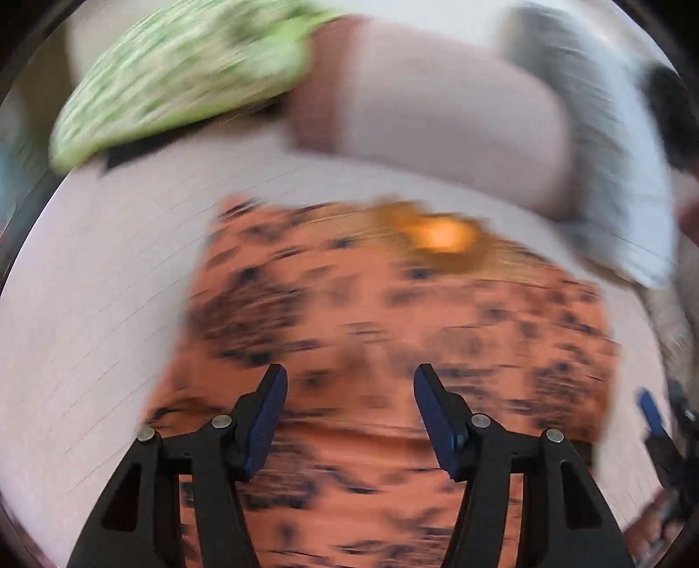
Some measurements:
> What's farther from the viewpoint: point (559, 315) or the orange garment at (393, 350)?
Point (559, 315)
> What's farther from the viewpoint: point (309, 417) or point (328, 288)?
Point (328, 288)
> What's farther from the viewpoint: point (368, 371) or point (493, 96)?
Point (493, 96)
